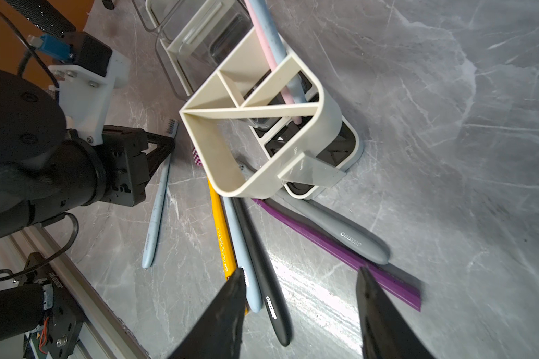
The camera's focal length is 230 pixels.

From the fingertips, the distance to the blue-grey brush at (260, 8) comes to 10.4 centimeters.
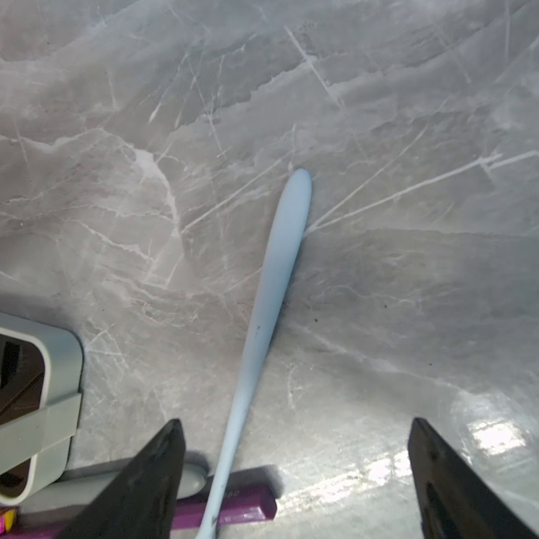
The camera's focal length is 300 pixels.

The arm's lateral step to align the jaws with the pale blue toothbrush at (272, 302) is 1.3 centimeters to the left.
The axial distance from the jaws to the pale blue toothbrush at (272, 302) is 6.4 centimeters.
